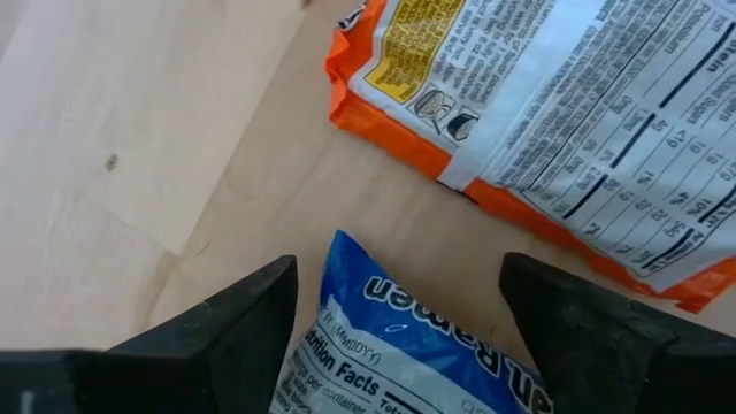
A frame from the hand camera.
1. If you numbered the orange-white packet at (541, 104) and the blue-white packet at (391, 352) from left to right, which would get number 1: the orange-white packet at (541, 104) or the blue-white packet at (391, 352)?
the blue-white packet
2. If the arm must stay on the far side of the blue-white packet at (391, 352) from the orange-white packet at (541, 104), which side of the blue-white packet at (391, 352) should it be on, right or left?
left
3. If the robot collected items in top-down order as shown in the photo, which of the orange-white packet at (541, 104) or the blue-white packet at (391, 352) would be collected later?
the blue-white packet
